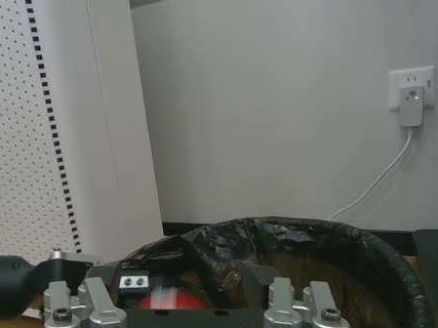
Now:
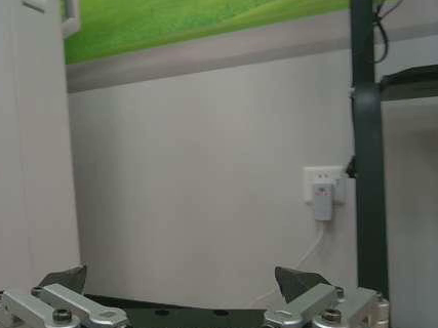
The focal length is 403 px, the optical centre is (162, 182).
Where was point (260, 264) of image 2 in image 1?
[337, 178]
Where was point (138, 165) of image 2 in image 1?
[201, 84]
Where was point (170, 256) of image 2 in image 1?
[239, 177]
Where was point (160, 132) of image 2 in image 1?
[224, 46]
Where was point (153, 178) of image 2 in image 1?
[217, 97]
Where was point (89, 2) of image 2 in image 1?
out of view
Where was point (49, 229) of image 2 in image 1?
[129, 153]
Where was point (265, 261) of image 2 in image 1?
[343, 175]
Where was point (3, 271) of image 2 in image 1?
[96, 197]
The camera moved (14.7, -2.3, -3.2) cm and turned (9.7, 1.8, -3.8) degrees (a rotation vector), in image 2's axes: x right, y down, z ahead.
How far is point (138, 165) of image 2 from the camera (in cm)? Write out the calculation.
In image 1: (201, 84)
Lens distortion: small
With the camera's turn undone = (201, 84) rotated by (-9.7, -1.8, 3.8) degrees = (191, 156)
Parallax in x = 191 − 138 = 53 px
Pixels from centre = 191 − 162 = 29 px
Depth = (focal length × move right − pixels from centre × move ahead) / parallax = (403 × 14.7 − 29 × (-3.2)) / 53 = (5924.1 − (-92.8)) / 53 = 6016.9 / 53 = 113.5 cm
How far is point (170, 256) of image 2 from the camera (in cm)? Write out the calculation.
In image 1: (239, 177)
Lens distortion: small
With the camera's turn undone = (239, 177) rotated by (-9.7, -1.8, 3.8) degrees = (225, 250)
Parallax in x = 225 − 170 = 55 px
Pixels from centre = 225 − 162 = 63 px
Depth = (focal length × move right − pixels from centre × move ahead) / parallax = (403 × 14.7 − 63 × (-3.2)) / 55 = (5924.1 − (-201.6)) / 55 = 6125.7 / 55 = 111.4 cm
